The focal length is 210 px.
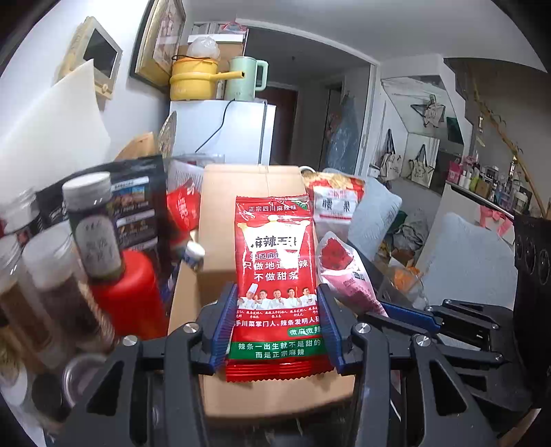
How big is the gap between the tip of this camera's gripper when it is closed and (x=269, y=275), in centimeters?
1.3

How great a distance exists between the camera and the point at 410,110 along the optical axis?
169.7cm

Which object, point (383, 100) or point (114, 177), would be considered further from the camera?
point (383, 100)

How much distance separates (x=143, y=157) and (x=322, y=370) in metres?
0.352

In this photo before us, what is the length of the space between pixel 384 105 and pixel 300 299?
2.258 meters

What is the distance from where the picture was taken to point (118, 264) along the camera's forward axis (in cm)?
18.9

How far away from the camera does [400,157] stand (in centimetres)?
192.8

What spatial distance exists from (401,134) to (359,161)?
2.173 feet

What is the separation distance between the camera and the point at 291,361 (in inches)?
3.79

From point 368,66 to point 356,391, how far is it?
2405 millimetres

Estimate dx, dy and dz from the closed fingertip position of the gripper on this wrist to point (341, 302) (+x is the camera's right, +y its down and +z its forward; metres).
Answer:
(0.047, 0.013, 0.006)

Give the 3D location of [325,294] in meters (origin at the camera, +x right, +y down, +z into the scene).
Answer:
(0.027, 0.033, 0.107)

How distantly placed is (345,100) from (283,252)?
8.244ft

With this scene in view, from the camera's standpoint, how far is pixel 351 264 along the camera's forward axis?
16.2 cm

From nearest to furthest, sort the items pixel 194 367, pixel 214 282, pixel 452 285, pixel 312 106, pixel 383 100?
1. pixel 194 367
2. pixel 214 282
3. pixel 452 285
4. pixel 383 100
5. pixel 312 106

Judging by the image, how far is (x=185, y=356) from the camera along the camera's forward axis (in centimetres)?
6.1

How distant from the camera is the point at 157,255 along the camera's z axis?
327mm

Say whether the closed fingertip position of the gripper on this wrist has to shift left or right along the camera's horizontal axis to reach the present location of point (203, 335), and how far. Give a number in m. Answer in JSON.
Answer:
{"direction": "left", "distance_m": 0.028}

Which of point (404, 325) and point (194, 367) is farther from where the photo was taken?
point (404, 325)

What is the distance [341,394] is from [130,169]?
469 mm

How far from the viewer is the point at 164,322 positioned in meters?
0.264

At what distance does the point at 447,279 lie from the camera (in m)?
0.549

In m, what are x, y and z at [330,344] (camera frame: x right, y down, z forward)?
(0.024, 0.048, 0.080)

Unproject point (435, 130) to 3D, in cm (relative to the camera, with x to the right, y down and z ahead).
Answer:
(199.3, -127.5, 182.5)

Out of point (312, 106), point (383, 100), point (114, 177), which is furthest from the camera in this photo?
point (312, 106)

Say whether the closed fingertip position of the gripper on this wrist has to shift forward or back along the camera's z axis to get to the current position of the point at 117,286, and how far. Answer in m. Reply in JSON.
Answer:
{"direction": "forward", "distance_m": 0.058}
